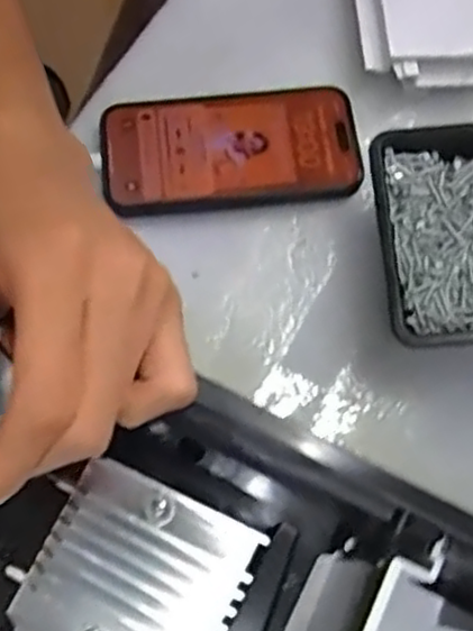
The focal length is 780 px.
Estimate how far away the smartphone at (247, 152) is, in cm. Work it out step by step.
Edges: (102, 162), (357, 140)
Real span across the view ≈ 14.8 cm
Apparent span = √((357 - 102)² + (162 - 140)²) = 256 px
Depth = focal length · real span / apparent span = 780 · 14.8 / 256 = 45.1 cm
